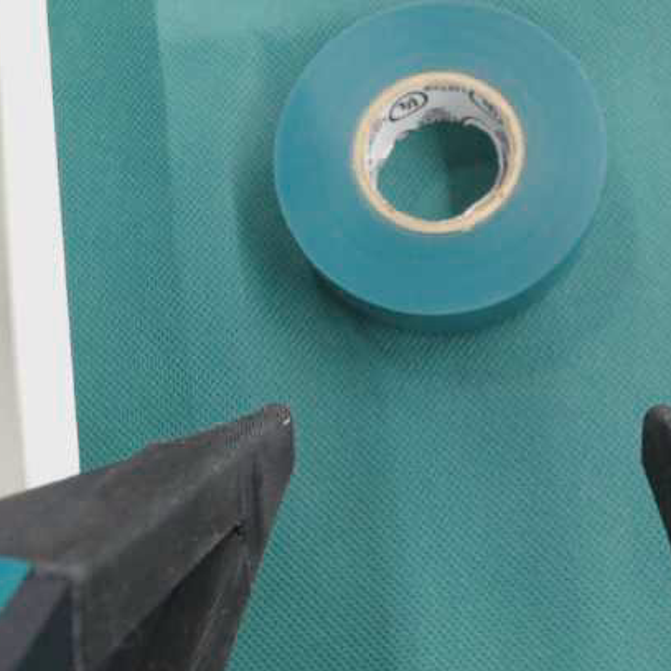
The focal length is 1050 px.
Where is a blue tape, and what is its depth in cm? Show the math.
Position in the image: (424, 281)
Edges: (302, 74), (573, 246)
Apparent size = sqrt((573 - 302)^2 + (246 - 74)^2) = 321 px
True size: about 7.2 cm
Distance from the camera = focal length * true size / apparent size = 1050 * 7.2 / 321 = 23.6 cm
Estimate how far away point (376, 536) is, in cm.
22.8
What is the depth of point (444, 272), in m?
0.221
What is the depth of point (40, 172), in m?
0.205
